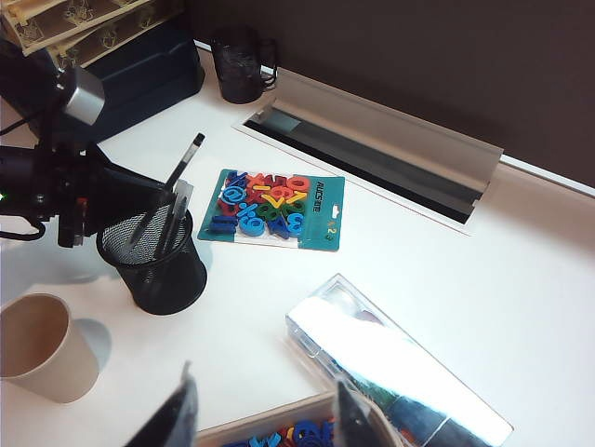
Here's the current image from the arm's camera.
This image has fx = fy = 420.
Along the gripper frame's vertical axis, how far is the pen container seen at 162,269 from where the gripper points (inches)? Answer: Move 6.6 in down.
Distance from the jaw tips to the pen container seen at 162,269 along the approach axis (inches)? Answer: 10.1 in in the pointing direction.
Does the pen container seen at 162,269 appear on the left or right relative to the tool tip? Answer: I'm going with left.
